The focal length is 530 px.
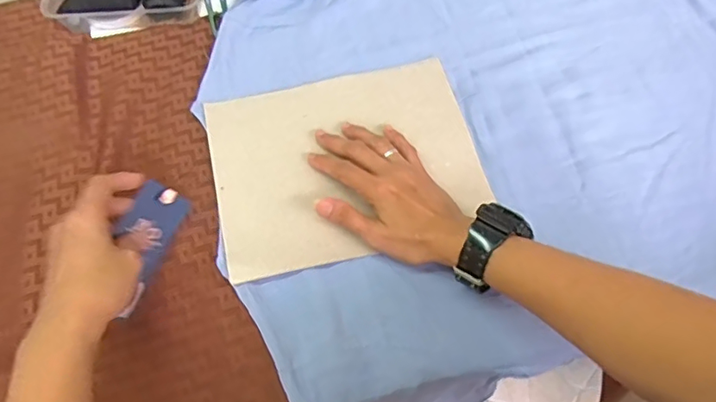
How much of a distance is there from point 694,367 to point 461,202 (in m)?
0.24

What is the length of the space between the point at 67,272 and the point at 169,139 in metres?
0.21

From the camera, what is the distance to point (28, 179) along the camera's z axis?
20.88 inches

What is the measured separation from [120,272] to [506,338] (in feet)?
1.02

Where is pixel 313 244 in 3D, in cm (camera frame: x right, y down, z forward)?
(-4.0, 3.9, 48.0)

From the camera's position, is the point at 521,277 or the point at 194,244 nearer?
the point at 521,277

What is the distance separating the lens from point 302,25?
23.71 inches

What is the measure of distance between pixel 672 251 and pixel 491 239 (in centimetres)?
18.5

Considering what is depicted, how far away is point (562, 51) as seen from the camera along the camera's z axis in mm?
581

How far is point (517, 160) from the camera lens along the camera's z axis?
518mm

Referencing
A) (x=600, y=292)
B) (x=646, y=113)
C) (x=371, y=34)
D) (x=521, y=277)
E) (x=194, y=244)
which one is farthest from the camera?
(x=371, y=34)

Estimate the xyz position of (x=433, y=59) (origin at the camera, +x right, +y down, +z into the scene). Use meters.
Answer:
(0.081, -0.153, 0.572)

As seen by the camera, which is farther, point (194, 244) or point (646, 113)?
point (646, 113)

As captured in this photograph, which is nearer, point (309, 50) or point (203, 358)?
point (203, 358)

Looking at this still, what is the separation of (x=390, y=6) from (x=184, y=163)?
0.29 metres

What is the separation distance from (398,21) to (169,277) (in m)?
0.37

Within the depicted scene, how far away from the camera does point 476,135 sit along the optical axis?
53.0 cm

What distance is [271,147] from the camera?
0.53m

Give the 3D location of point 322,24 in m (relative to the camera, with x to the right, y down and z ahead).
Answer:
(-0.041, -0.200, 0.602)

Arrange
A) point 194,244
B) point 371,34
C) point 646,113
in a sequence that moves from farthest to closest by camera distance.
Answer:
point 371,34
point 646,113
point 194,244

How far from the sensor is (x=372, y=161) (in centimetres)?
48.9

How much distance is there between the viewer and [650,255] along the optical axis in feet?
1.55

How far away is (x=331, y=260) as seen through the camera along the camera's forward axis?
1.555 feet
